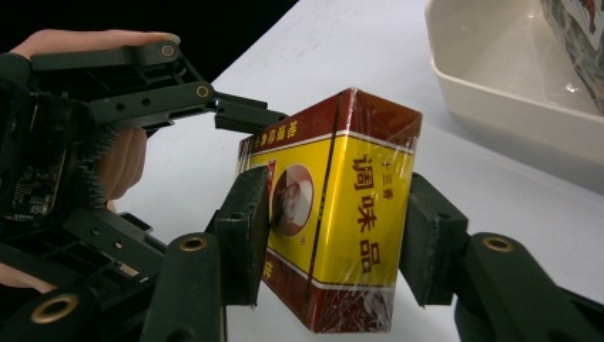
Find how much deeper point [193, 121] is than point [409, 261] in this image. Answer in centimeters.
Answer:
36.0
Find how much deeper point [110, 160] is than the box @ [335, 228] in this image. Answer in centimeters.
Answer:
7.2
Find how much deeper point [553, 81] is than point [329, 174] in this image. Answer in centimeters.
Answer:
14.3
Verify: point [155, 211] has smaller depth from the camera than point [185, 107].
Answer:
nope
